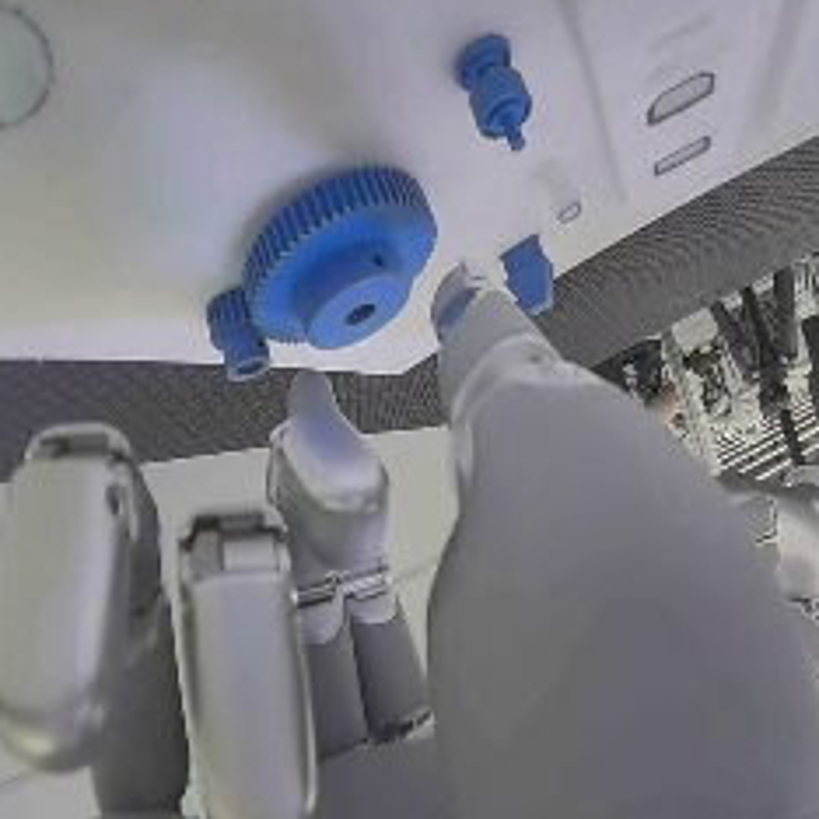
### Do you know how wide the blue gear @ [334, 264] is (cm)? Tell me briefly.
My estimate is 5.8 centimetres.

